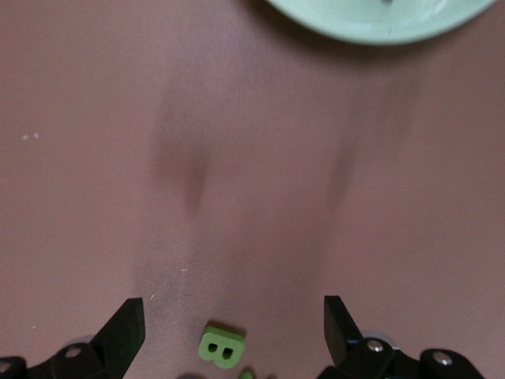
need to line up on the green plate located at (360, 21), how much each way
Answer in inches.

right 2.8 inches, up 6.1 inches

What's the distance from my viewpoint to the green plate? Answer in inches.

6.8 inches

